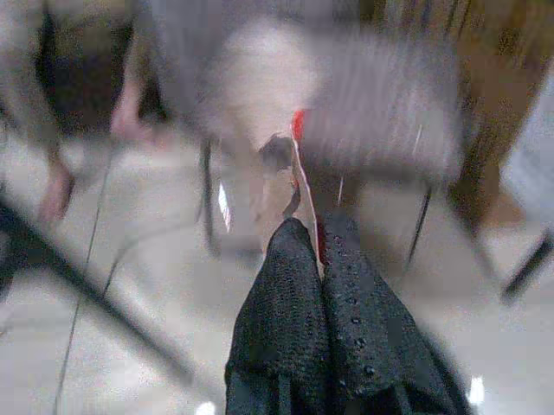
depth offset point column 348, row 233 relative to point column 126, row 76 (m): -0.891
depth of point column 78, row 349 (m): 0.719
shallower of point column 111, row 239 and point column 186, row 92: point column 186, row 92
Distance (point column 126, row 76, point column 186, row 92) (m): 0.601
